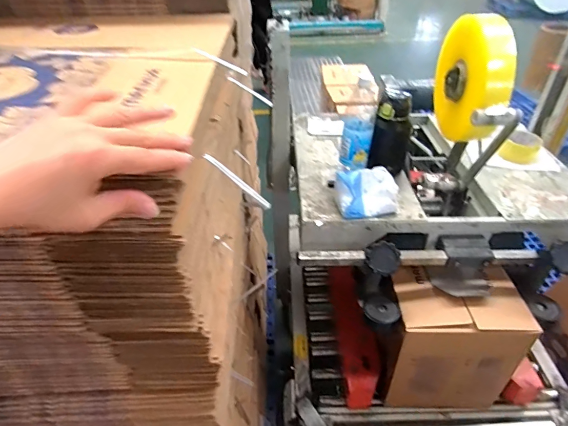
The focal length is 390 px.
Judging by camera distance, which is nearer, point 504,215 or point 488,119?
point 488,119

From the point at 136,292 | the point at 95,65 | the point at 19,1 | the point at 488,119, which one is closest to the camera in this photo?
the point at 136,292

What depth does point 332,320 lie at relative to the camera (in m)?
1.210

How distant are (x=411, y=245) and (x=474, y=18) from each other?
462mm

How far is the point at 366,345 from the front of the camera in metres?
1.009

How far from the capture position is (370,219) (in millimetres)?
803

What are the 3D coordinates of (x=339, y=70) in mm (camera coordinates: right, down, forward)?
(311, -806, 2187)

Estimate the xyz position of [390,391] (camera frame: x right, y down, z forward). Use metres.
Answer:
(0.250, 0.419, 0.905)

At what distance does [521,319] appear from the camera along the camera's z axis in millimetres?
769

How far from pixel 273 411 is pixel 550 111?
4.160 ft

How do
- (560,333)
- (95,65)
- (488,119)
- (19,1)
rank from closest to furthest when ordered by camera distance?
(95,65), (488,119), (19,1), (560,333)

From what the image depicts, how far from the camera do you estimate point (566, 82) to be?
3.221 ft

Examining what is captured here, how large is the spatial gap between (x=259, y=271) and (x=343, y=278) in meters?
0.337

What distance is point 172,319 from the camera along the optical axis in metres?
0.473

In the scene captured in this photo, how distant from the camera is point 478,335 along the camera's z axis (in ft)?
2.524

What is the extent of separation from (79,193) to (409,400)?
0.887 m

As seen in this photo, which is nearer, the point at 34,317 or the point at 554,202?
the point at 34,317

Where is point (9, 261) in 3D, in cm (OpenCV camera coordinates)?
(-28.4, 5.0, 40.1)

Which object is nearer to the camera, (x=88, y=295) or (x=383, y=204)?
(x=88, y=295)

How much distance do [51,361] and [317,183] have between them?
0.610 metres

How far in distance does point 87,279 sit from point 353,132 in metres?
0.624

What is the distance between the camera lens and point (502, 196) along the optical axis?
86.4cm

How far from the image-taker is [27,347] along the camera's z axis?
0.513 meters
